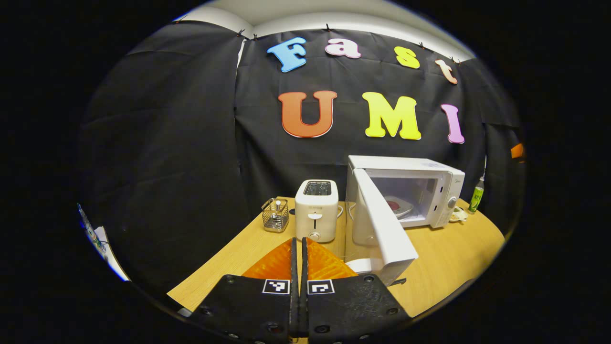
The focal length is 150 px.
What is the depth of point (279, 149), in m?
0.770
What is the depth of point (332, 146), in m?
0.753
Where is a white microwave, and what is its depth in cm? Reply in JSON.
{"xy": [402, 189], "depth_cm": 53.8}
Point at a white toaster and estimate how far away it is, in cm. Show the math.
Pixel: (317, 198)
Edges: (295, 211), (337, 211)
Span in pixels = 337 - 295 = 42 px
Physical span ≈ 11.3 cm
Distance = focal length · physical span / span in pixels = 150 · 11.3 / 42 = 40.4 cm
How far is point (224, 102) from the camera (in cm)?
65.6
